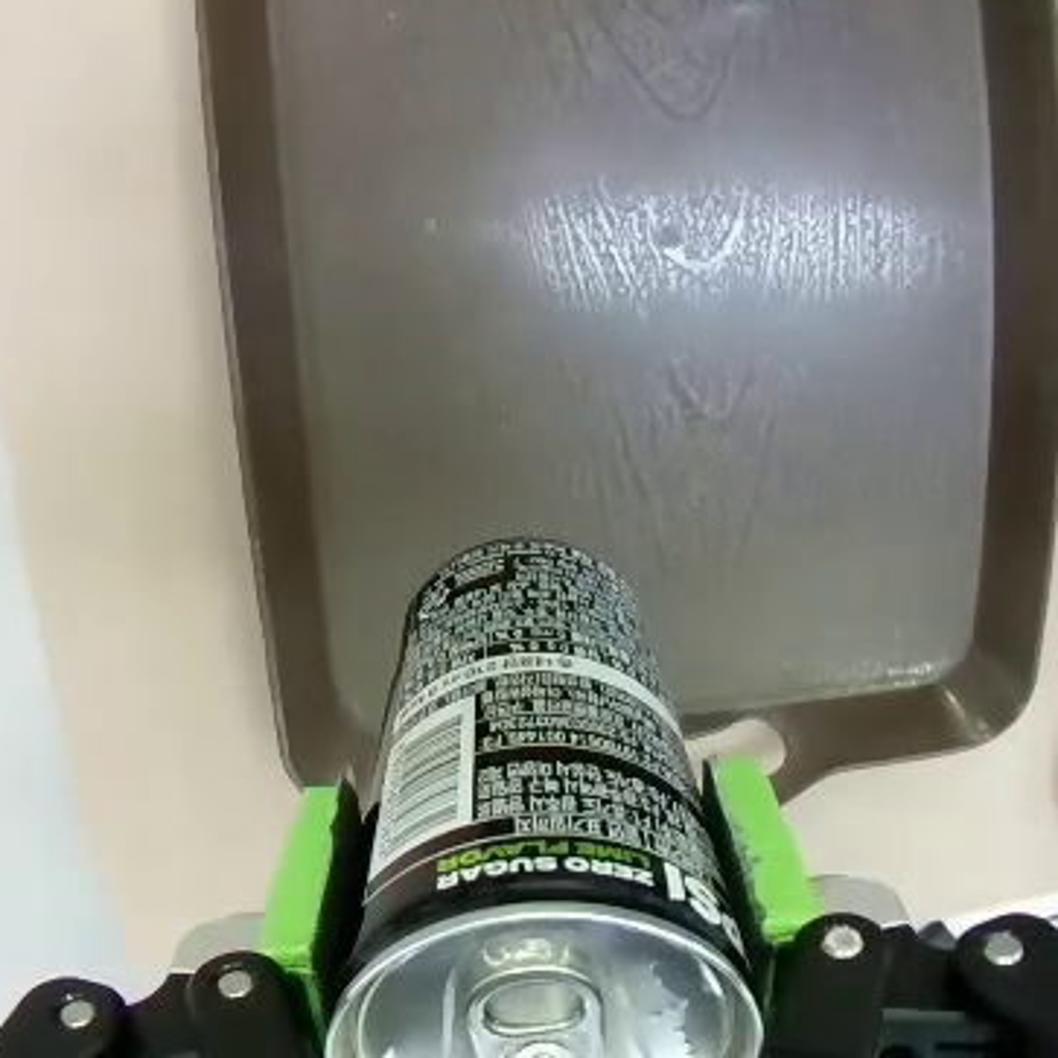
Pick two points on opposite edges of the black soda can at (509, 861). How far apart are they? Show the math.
Real size ≈ 4.5 cm
Endpoints: (371, 836), (744, 904)
Size in the image = √((744 - 371)² + (904 - 836)²) = 379 px
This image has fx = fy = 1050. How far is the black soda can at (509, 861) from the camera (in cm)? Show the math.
Distance from the camera = focal length · real size / size in the image = 1050 · 4.5 / 379 = 12.5 cm
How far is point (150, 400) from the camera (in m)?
0.348
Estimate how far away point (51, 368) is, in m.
0.343
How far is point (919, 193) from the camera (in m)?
0.332
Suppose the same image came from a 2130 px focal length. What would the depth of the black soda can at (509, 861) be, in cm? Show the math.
Distance from the camera = focal length · real size / size in the image = 2130 · 4.5 / 379 = 25.3 cm
